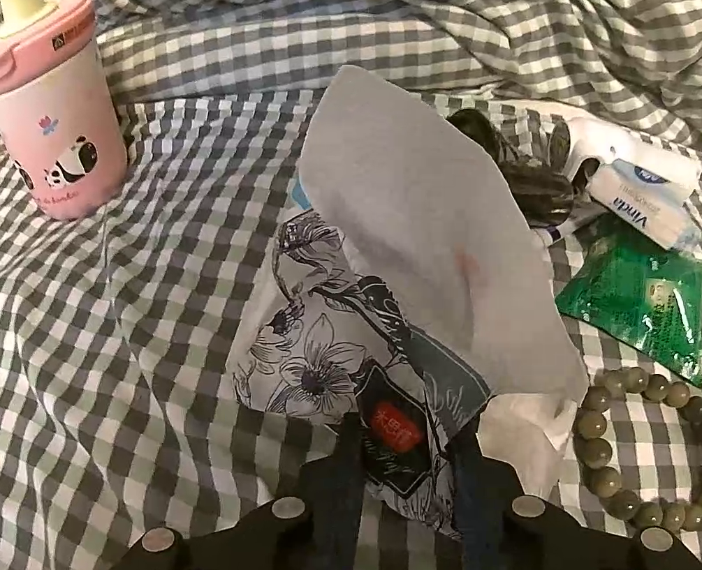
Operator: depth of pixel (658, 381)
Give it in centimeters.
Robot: It's 14.8 cm away.
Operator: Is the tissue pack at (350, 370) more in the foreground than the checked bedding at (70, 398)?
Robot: yes
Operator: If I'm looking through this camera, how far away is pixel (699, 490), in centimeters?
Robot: Close to 11.8 cm.
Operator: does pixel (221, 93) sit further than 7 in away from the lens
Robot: yes
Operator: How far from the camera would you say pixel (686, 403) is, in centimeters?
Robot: About 14.1 cm.
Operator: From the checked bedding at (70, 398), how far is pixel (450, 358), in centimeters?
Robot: Best guess: 16.2 cm.
